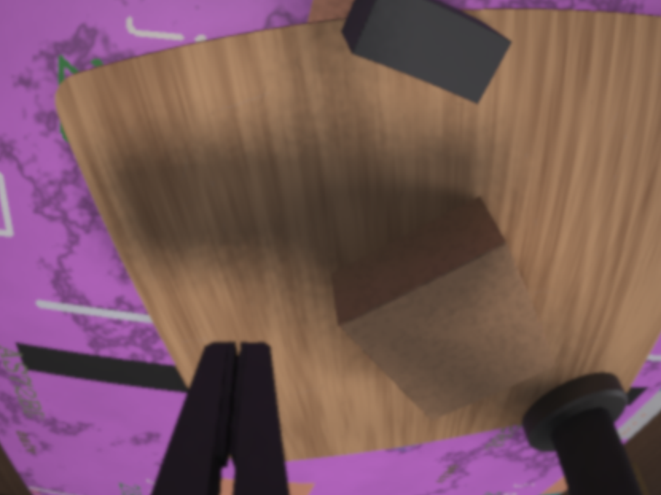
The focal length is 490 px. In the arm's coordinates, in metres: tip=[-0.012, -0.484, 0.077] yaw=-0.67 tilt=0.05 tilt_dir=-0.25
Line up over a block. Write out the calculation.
Block: pixel (422, 37)
Where the gripper would land: (252, 146)
Gap right in the picture ≈ 0.055 m
Gap up in the picture ≈ 0.053 m
Picture right, in the arm's axes = (cos(yaw), sin(yaw)) = (cos(-0.67), sin(-0.67)) = (0.784, -0.621)
Picture up, in the arm's axes = (-sin(yaw), cos(yaw)) = (0.621, 0.784)
Move = gap right × picture right + gap up × picture up = 0.055 × (0.784, -0.621) + 0.053 × (0.621, 0.784) = (0.076, 0.007) m
New position = tip + move = (-0.012, -0.484) + (0.076, 0.007) = (0.064, -0.477) m
Distance to move = √(0.076² + 0.007²) = 0.076 m
Lined up to begin with (within 0.02 m)? 0.076 ≥ 0.02, so no
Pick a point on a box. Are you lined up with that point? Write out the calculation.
Box: pixel (445, 312)
Where the gripper would land: (252, 146)
Gap right in the picture ≈ 0.079 m
Gap up in the picture ≈ -0.065 m
Picture right, in the arm's axes = (cos(yaw), sin(yaw)) = (cos(-0.67), sin(-0.67)) = (0.784, -0.621)
Picture up, in the arm's axes = (-sin(yaw), cos(yaw)) = (0.621, 0.784)
Move = gap right × picture right + gap up × picture up = 0.079 × (0.784, -0.621) + (-0.065) × (0.621, 0.784) = (0.022, -0.100) m
New position = tip + move = (-0.012, -0.484) + (0.022, -0.100) = (0.010, -0.584) m
Distance to move = √(0.022² + (-0.100)²) = 0.102 m
Lined up (within 0.02 m)? 0.102 ≥ 0.02, so no
